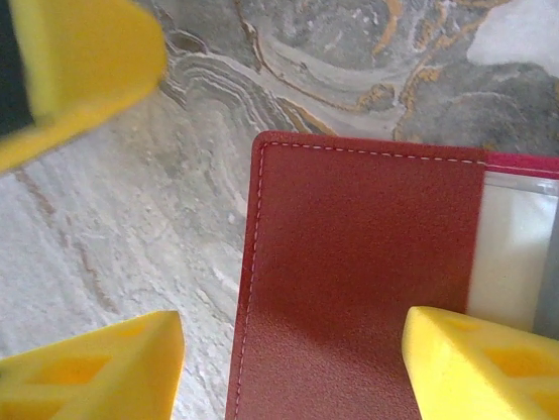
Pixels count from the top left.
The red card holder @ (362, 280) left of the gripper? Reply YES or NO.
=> NO
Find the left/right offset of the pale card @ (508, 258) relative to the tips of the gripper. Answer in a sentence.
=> Compared with the fingertips, the pale card @ (508, 258) sits off to the side by 4.5 cm to the right.
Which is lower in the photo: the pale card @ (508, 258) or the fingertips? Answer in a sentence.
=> The fingertips are lower in the photo.
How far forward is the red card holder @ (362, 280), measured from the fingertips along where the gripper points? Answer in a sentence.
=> Depth-wise, along the approach, the red card holder @ (362, 280) lies in front of the fingers by 0.9 cm.
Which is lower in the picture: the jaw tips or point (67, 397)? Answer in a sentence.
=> Point (67, 397) is lower in the picture.
